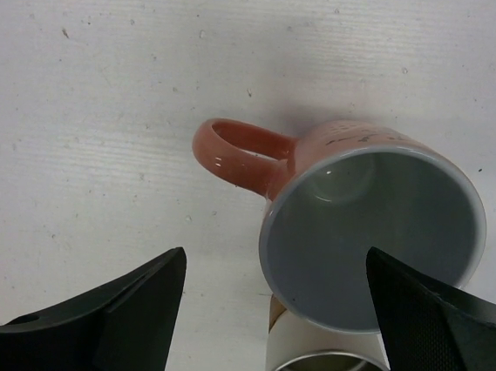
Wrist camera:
1. In this view, is the salmon-pink mug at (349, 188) located to the right of the fingertips?
A. No
B. Yes
B
2. In camera-relative terms, what left/right, up/down and forward/back movement carries the salmon-pink mug at (349, 188) to the position of the tan cup at (316, 365)?
A. 1.8 centimeters left, 12.8 centimeters up and 2.8 centimeters forward
B. 1.8 centimeters left, 12.8 centimeters down and 2.8 centimeters forward
B
